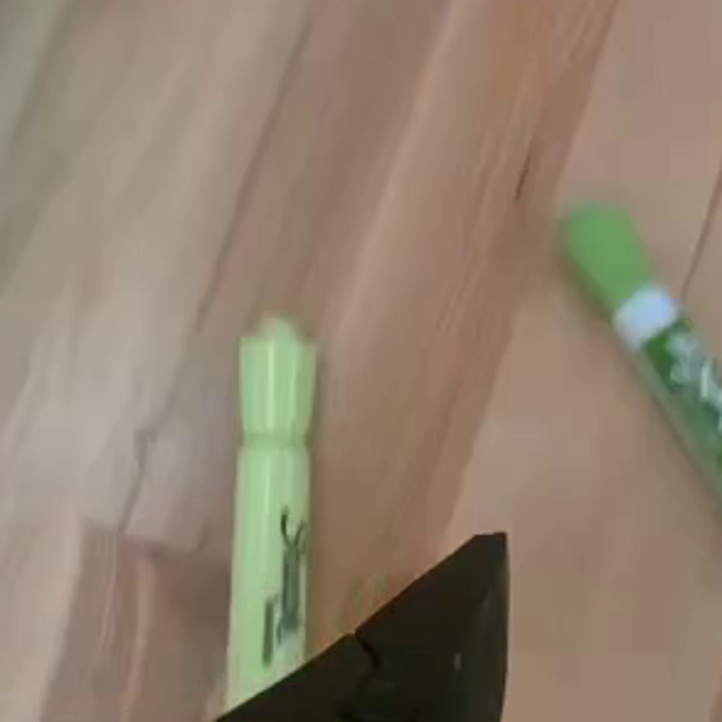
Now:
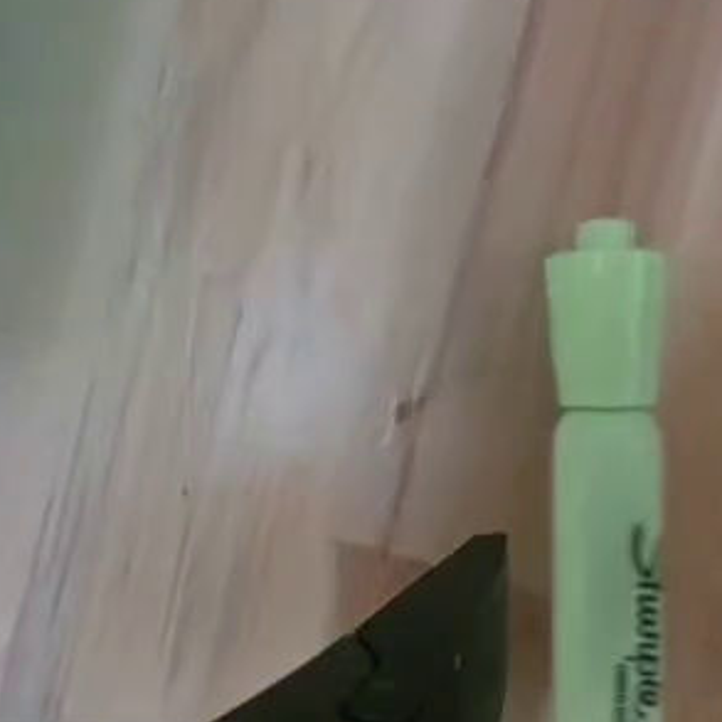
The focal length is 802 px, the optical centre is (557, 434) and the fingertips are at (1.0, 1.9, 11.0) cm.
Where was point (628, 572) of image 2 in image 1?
[279, 543]
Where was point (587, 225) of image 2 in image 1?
[268, 319]
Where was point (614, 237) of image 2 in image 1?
[283, 330]
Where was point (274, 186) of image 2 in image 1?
[58, 287]
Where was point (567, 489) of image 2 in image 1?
[245, 492]
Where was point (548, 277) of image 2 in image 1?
[241, 351]
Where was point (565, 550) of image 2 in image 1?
[242, 531]
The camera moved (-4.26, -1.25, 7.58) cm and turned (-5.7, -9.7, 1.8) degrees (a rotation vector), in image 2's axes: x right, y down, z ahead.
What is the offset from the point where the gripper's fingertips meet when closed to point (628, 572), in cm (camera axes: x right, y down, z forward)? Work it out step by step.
Match in image 1: (279, 543)
Lens distortion: small
Corrected for the turn = (279, 543) rotated by (5.7, 9.7, -1.8) degrees = (428, 466)
Disparity in x = 428 - 628 = -200 px
Pixels from centre = 428 - 557 = -129 px
Depth = (focal length × move right - pixels from centre × move ahead) / disparity = (802 × (-4.26) - (-129) × 7.58) / (-200) = (-3416.52 - (-977.82)) / (-200) = -2438.7 / (-200) = 12.2 cm
Right of the camera = (x - centre x) × depth / focal length = (628 - 557) × 12.2 / 802 = 1.1 cm
Down from the camera = (y - centre y) × depth / focal length = (572 - 434) × 12.2 / 802 = 2.1 cm
From the fingertips = (right, down, depth) - fingertips = (1.1, 2.1, 12.2) - (1.0, 1.9, 11.0) = (0.1, 0.2, 1.2) cm
Between the fingers? maybe
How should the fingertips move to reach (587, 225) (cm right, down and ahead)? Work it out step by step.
Match in image 1: (268, 319)
Lens distortion: small
Corrected for the turn = (268, 319) rotated by (5.7, 9.7, -1.8) degrees = (406, 250)
Disparity in x = 406 - 587 = -181 px
Pixels from centre = 406 - 557 = -151 px
Depth = (focal length × move right - pixels from centre × move ahead) / disparity = (802 × (-4.26) - (-151) × 7.58) / (-181) = (-3416.52 - (-1144.58)) / (-181) = -2271.94 / (-181) = 12.6 cm
Right of the camera = (x - centre x) × depth / focal length = (587 - 557) × 12.6 / 802 = 0.5 cm
Down from the camera = (y - centre y) × depth / focal length = (225 - 434) × 12.6 / 802 = -3.3 cm
From the fingertips = (right, down, depth) - fingertips = (0.5, -3.3, 12.6) - (1.0, 1.9, 11.0) = (-0.5, -5.2, 1.6) cm
Between the fingers? no
